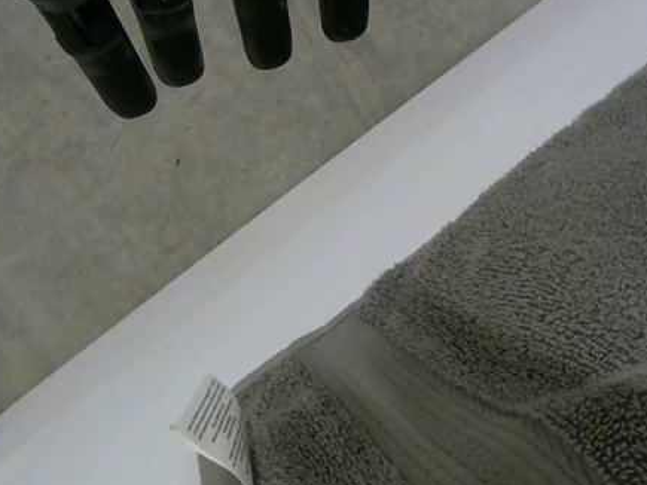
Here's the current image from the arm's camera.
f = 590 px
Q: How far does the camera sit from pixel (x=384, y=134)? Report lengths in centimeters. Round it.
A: The camera is 64 centimeters from pixel (x=384, y=134).
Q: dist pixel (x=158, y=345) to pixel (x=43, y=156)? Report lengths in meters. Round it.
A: roughly 0.25 meters
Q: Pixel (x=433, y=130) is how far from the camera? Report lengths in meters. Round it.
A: Looks like 0.55 meters.
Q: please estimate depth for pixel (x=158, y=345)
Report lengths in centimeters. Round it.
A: Somewhere near 51 centimeters.
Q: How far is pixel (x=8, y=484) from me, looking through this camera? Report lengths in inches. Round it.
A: The camera is 18 inches from pixel (x=8, y=484).
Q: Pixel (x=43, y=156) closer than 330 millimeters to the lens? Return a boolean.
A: false
